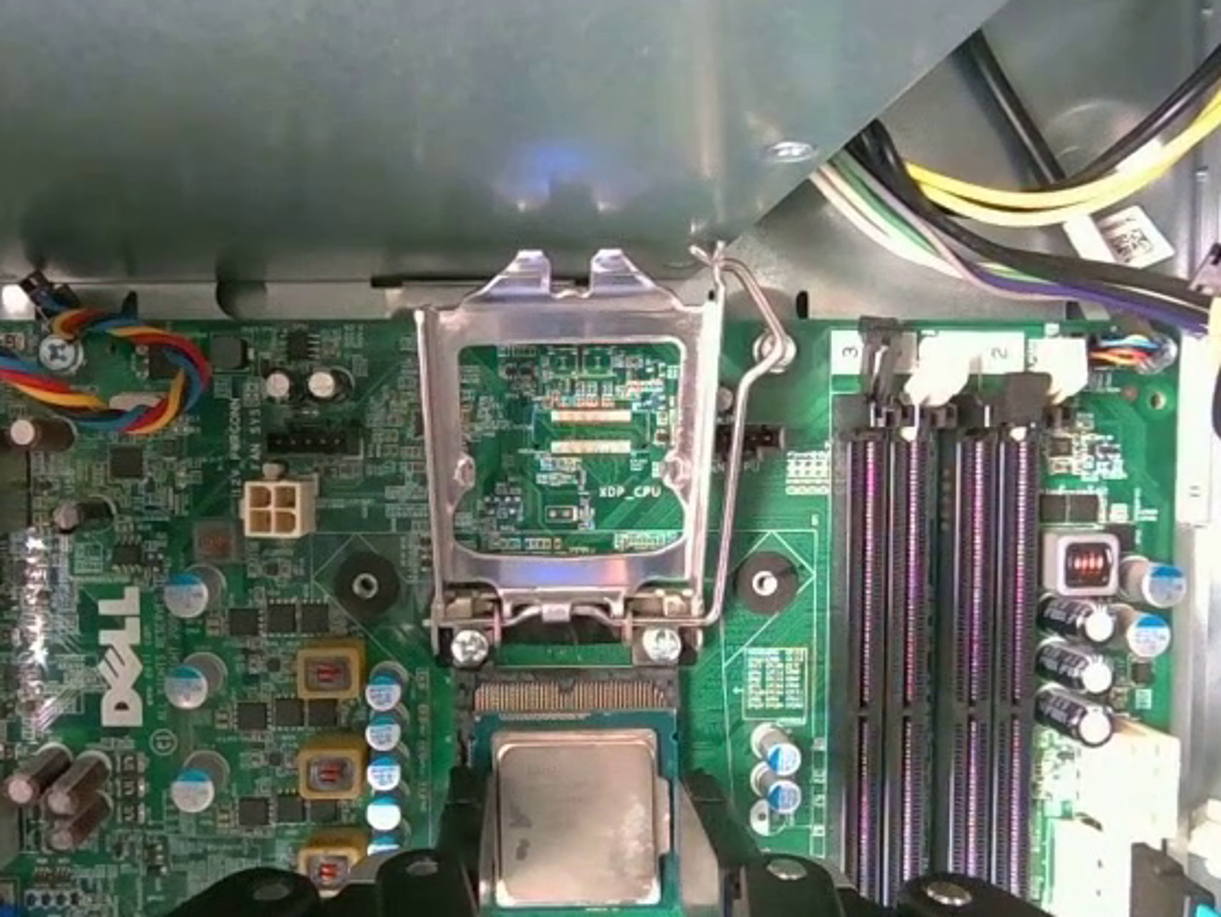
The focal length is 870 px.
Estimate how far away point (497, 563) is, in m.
0.156
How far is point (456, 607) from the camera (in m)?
0.157
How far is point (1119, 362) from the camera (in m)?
0.152
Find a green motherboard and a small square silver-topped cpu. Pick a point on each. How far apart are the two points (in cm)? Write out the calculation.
Green motherboard: at (565, 427), depth: about 16.1 cm
Small square silver-topped cpu: at (580, 795), depth: about 15.6 cm
Offset across the image: about 6.7 cm
Depth offset = 16.1 - 15.6 = 0.5 cm
Distance = sqrt(offset across the image^2 + depth offset^2) = sqrt(6.7^2 + 0.5^2) = 6.7 cm
